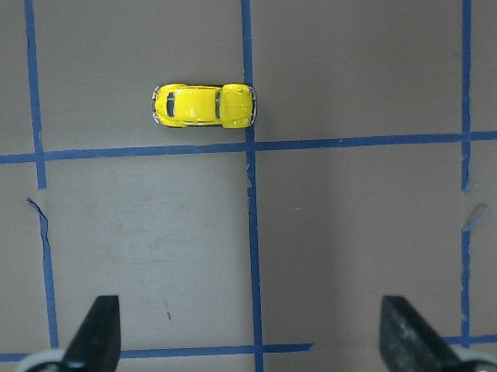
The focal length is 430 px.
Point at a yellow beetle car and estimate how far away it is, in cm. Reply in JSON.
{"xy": [181, 105], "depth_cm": 44.2}
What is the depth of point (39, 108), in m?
0.484
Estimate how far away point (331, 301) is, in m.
0.496
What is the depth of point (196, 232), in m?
0.493
